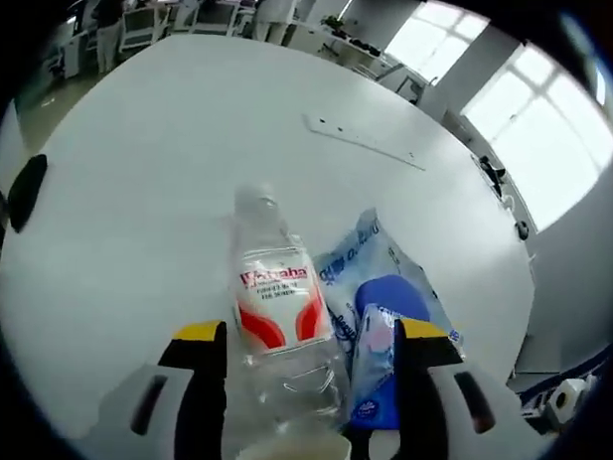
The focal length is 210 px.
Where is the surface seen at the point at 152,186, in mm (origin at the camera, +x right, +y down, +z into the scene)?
(-145, -41, 154)

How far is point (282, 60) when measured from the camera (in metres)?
0.446

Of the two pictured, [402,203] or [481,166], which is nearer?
[402,203]

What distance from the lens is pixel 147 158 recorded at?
16.4cm

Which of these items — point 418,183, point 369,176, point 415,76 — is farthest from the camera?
point 415,76

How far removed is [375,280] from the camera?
0.185 meters

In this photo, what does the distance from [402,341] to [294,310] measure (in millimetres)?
56

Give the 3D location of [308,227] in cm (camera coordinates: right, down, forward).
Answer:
(0.2, -0.3, 20.1)

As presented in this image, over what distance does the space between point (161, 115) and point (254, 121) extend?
13.4 cm

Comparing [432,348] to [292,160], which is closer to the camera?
[432,348]

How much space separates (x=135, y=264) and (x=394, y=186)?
343 mm

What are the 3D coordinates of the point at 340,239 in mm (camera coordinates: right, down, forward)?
(34, 10, 208)

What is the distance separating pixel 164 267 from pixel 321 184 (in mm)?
184

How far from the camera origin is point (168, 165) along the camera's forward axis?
171 millimetres

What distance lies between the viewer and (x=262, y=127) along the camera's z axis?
251 mm

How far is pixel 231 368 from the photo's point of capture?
0.116 metres

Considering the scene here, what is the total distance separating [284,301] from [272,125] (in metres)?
0.243

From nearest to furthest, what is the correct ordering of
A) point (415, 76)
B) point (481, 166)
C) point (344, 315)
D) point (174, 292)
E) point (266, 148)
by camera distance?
1. point (174, 292)
2. point (344, 315)
3. point (266, 148)
4. point (481, 166)
5. point (415, 76)

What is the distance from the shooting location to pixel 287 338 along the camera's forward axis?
9.2 centimetres

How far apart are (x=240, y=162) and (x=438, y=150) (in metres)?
0.657

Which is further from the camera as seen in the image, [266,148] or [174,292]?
[266,148]

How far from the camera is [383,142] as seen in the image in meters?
0.376

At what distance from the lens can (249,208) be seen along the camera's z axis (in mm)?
136
